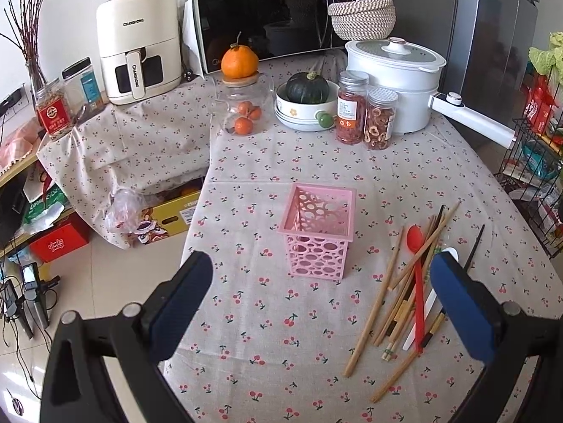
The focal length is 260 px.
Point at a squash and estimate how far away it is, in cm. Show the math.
Location: (304, 87)
Endpoints: (285, 88), (328, 88)
Apparent size = 328 - 285 = 43 px
Physical size ≈ 9.6 cm
Depth = focal length · physical size / apparent size = 260 · 9.6 / 43 = 58.0 cm
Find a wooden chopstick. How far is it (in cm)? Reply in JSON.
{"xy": [361, 342], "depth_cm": 25.1}
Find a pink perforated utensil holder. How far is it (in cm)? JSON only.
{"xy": [328, 226], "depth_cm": 34.8}
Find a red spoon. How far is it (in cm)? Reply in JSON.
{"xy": [415, 238], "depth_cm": 35.9}
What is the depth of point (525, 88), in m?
1.791
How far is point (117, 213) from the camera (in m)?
0.508
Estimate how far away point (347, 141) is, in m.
0.544
